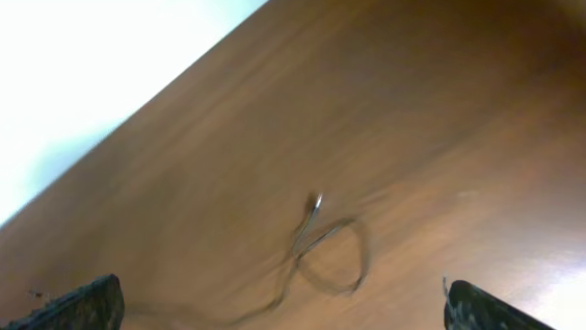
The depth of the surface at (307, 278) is 19.8 in.
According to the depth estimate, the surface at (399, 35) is 22.0 in from the camera.
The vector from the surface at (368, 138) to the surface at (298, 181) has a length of 5.0 in.
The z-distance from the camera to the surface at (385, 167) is 20.1 in.
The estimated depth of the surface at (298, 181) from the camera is 21.3 in.
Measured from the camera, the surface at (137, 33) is 21.3 in away.
